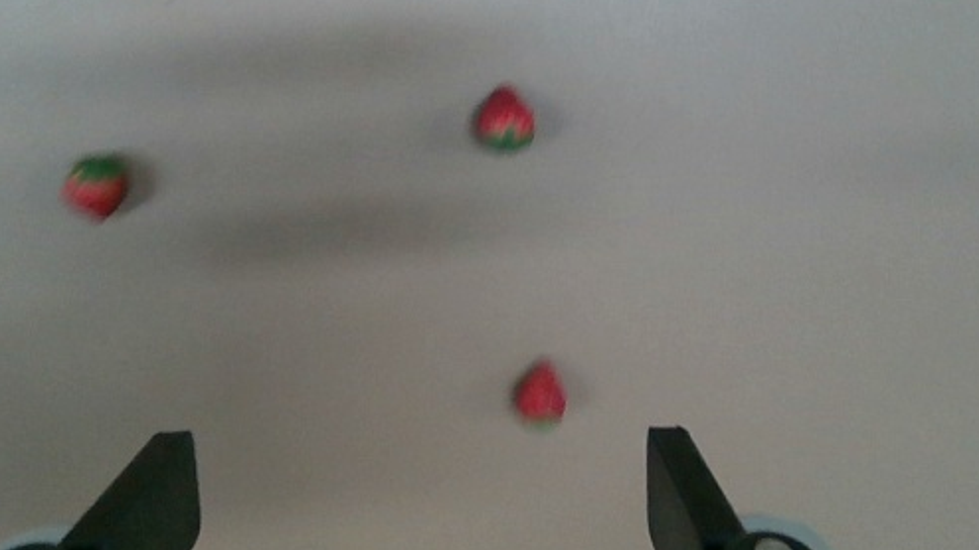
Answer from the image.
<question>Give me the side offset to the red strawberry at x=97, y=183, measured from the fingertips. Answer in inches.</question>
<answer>left by 8 in</answer>
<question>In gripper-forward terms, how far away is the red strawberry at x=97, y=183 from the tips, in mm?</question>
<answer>approximately 257 mm</answer>
